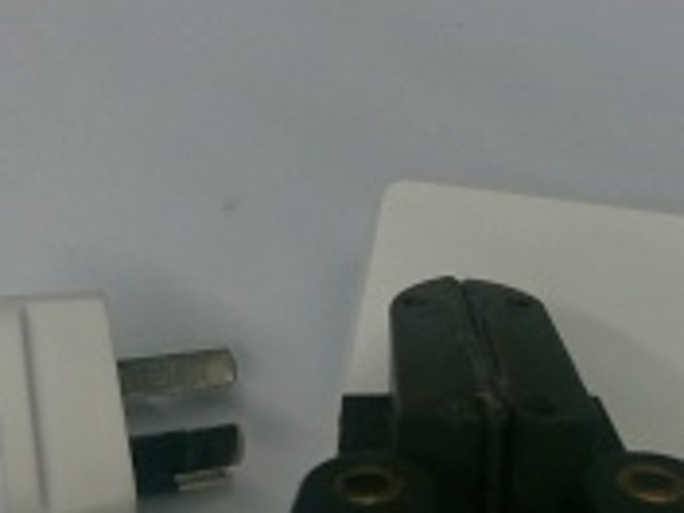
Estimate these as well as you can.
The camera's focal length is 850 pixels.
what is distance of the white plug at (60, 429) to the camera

Somewhere near 108 mm.

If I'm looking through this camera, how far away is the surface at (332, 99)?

Approximately 163 mm.

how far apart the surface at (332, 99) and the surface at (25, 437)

Best guess: 86 mm.

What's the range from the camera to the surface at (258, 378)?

About 142 mm from the camera.

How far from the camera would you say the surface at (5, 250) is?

Maybe 157 mm.

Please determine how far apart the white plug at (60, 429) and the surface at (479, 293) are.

~56 mm

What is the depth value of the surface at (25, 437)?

Approximately 107 mm.

